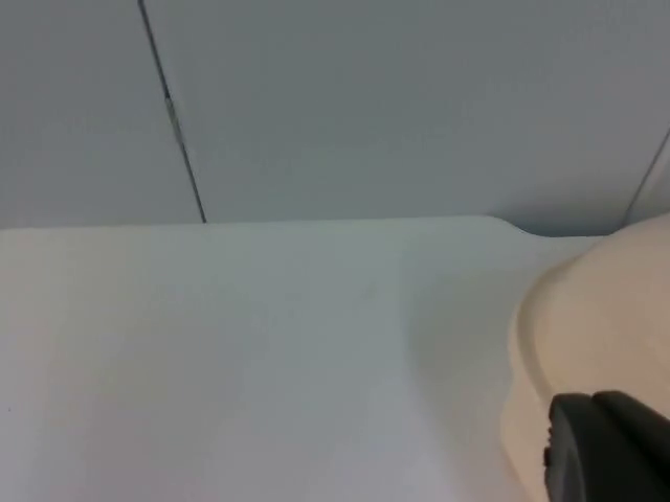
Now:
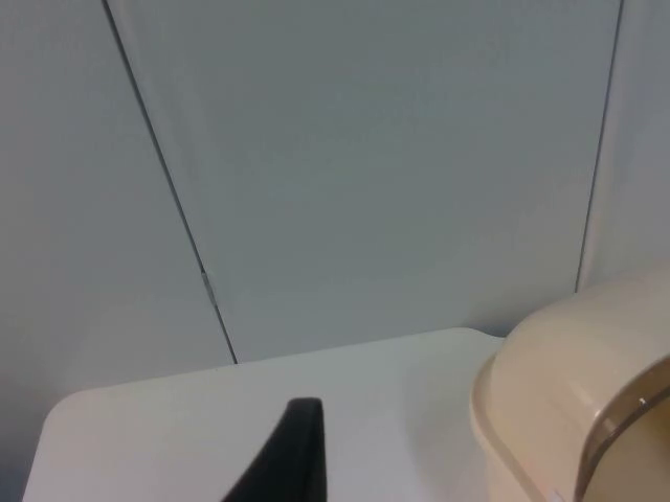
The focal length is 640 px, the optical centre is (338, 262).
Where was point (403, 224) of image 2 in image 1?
[450, 68]
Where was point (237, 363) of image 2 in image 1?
[204, 222]
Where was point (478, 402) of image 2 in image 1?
[524, 329]
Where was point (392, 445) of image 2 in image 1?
[386, 350]
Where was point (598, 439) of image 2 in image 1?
out of view
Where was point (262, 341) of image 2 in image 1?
[239, 199]
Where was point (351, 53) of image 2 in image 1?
out of view
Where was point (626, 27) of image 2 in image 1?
out of view
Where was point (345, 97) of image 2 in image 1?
out of view
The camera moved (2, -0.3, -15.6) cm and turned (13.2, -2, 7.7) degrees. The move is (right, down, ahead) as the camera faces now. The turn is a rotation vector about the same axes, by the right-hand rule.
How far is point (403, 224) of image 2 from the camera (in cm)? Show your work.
In image 1: (450, 68)
Lens distortion: small
Without the rotation = (450, 68) rotated by (-13.2, 2, -7.7) degrees = (451, 206)
Disparity in x = 451 - 403 = 48 px
Pixels from centre = 451 - 338 = 113 px
Depth = (focal length × move right - pixels from centre × move ahead) / disparity = (640 × 2 - 113 × (-15.6)) / 48 = (1280 - (-1762.8)) / 48 = 3042.8 / 48 = 63.4 cm
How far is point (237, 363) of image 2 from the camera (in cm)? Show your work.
In image 1: (204, 222)
Lens distortion: small
Without the rotation = (204, 222) rotated by (-13.2, 2, -7.7) degrees = (231, 387)
Disparity in y = 387 - 363 = 24 px
Pixels from centre = 387 - 262 = 125 px
Depth = (focal length × move down - pixels from centre × move ahead) / disparity = (640 × (-0.3) - 125 × (-15.6)) / 24 = (-192 - (-1950)) / 24 = 1758 / 24 = 73.2 cm
